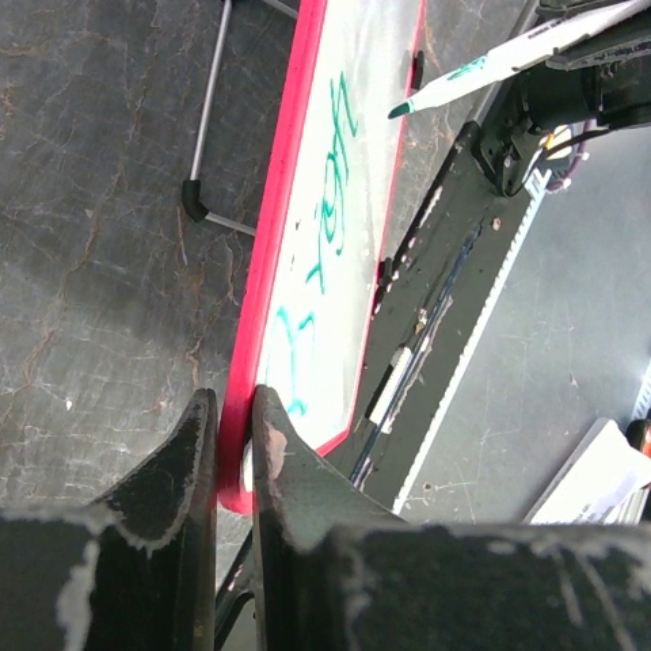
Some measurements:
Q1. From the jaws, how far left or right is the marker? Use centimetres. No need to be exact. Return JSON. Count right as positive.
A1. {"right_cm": 10}

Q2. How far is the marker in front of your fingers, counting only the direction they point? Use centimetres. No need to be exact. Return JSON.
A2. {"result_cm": 10}

